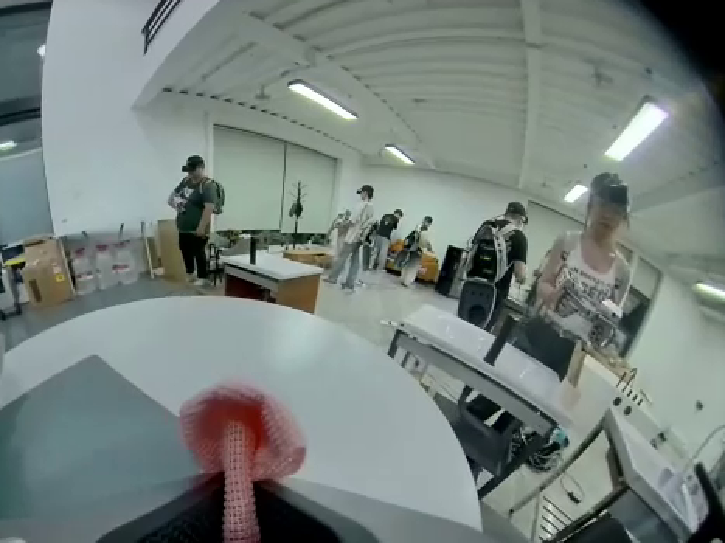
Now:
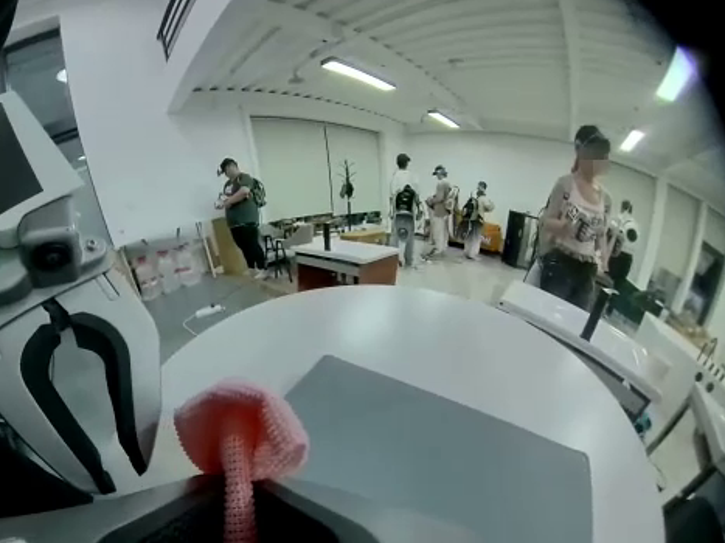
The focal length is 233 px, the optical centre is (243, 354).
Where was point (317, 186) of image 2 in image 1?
[268, 202]
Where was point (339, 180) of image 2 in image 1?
[290, 199]
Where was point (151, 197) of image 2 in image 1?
[100, 189]
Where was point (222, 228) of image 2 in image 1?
[169, 230]
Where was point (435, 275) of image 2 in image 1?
[367, 298]
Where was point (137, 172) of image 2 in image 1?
[90, 162]
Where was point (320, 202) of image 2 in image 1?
[269, 218]
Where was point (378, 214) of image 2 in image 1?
[324, 236]
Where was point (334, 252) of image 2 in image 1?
[258, 266]
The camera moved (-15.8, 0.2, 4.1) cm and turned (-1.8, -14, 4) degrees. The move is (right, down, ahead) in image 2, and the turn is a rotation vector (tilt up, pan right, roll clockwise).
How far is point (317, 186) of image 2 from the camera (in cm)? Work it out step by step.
Match in image 1: (268, 202)
Lens distortion: too large to triangulate
Depth by eye ~ 388.4 cm
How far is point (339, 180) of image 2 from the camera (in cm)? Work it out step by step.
Match in image 1: (290, 199)
Lens distortion: too large to triangulate
Depth by eye ~ 396.9 cm
